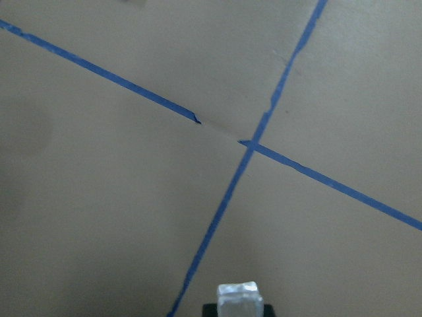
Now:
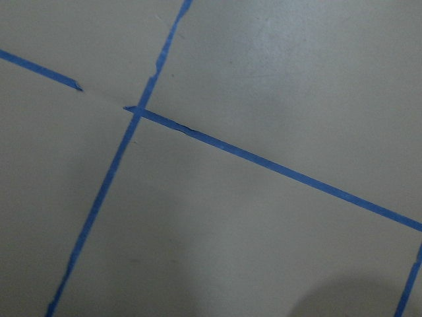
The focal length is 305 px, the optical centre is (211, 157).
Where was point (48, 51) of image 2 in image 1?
[169, 84]
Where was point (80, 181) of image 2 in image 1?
[195, 208]
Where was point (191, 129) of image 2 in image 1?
[301, 165]
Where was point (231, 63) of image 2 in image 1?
[345, 100]
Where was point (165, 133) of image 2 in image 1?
[276, 167]
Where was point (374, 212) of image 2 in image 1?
out of view
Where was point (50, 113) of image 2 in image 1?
[170, 144]
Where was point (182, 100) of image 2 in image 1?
[294, 136]
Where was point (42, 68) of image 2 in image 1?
[163, 100]
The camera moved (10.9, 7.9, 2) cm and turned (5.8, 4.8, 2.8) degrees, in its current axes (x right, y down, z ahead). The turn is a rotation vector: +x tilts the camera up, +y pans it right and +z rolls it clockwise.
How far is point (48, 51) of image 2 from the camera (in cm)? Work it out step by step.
Match in image 1: (169, 84)
Lens distortion: small
Corrected for the turn = (169, 84) rotated by (-5.8, -4.8, -2.8) degrees = (141, 118)
Parallax in x = 141 - 48 = 93 px
Pixels from centre = 141 - 211 = -70 px
Depth = (focal length × move right - pixels from centre × move ahead) / parallax = (305 × 10.9 - (-70) × 2) / 93 = (3324.5 - (-140)) / 93 = 3464.5 / 93 = 37.3 cm
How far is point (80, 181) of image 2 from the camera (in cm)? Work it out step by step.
Match in image 1: (195, 208)
Lens distortion: small
Corrected for the turn = (195, 208) rotated by (-5.8, -4.8, -2.8) degrees = (172, 242)
Parallax in x = 172 - 80 = 92 px
Pixels from centre = 172 - 211 = -39 px
Depth = (focal length × move right - pixels from centre × move ahead) / parallax = (305 × 10.9 - (-39) × 2) / 92 = (3324.5 - (-78)) / 92 = 3402.5 / 92 = 37.0 cm
